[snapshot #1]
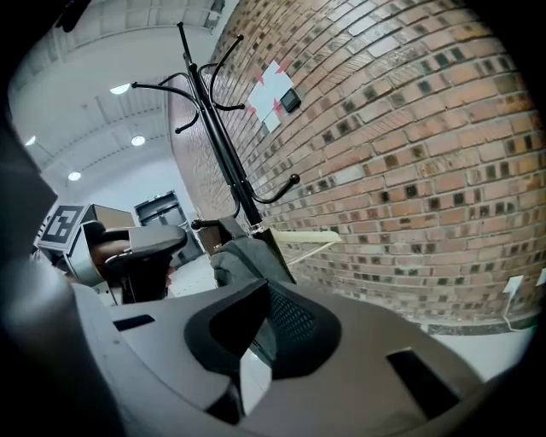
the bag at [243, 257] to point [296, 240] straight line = 22.7 centimeters
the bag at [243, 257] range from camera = 19.0 centimeters
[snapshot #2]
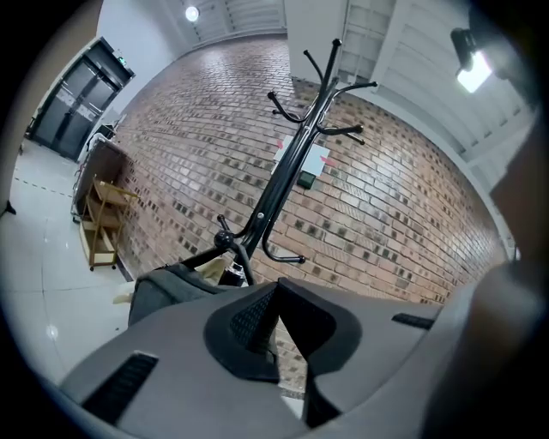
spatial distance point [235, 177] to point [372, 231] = 82.1 centimeters
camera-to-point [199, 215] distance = 71.6 centimeters
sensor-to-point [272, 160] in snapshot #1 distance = 71.1 centimeters
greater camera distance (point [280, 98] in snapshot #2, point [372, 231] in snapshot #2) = point [280, 98] in snapshot #2
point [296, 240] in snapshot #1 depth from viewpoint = 38.3 centimeters
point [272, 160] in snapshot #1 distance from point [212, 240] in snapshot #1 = 173.0 centimeters
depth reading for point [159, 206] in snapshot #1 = 406.0 centimeters
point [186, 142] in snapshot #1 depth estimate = 204.4 centimeters
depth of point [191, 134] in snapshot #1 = 161.6 centimeters
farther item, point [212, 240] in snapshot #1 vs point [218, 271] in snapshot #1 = point [212, 240] in snapshot #1
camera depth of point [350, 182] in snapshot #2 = 64.6 centimeters
